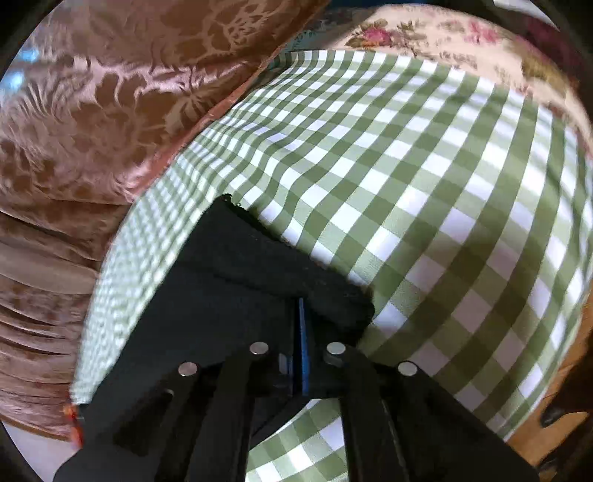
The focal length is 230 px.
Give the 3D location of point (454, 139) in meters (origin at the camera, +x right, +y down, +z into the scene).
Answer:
(0.102, -0.070, 0.108)

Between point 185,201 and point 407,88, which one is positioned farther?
point 185,201

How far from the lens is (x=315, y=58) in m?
0.22

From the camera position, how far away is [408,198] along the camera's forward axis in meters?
0.12

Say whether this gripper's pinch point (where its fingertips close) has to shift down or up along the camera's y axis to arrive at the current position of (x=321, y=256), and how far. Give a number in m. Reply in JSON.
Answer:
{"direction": "up", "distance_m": 0.032}

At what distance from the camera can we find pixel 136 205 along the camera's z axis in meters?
0.34

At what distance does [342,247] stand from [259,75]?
0.28 metres

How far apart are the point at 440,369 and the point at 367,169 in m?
0.12

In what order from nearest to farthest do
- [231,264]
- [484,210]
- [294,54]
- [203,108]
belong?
[484,210]
[231,264]
[294,54]
[203,108]

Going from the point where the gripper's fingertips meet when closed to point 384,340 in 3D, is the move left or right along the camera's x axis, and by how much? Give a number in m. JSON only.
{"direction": "right", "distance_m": 0.041}

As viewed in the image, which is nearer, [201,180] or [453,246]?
[453,246]

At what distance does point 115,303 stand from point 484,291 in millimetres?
449

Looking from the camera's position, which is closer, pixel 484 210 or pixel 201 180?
pixel 484 210

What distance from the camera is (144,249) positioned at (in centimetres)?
27.7

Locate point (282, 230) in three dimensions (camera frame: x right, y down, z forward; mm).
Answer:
(-9, -13, 156)

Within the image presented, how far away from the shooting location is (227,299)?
13.3 cm

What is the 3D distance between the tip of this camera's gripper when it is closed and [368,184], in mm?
88

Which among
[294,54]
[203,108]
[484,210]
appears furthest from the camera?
[203,108]

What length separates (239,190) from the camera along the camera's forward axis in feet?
0.64

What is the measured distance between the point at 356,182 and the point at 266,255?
0.236ft

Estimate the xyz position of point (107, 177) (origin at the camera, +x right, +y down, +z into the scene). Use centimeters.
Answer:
(-34.3, -13.0, 29.3)

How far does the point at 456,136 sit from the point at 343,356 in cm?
14.5

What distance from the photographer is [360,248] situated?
0.12 meters

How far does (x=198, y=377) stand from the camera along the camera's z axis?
0.06 metres

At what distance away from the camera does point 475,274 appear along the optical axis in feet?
0.28

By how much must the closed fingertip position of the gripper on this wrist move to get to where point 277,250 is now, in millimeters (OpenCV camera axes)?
(-12, -36, 2)
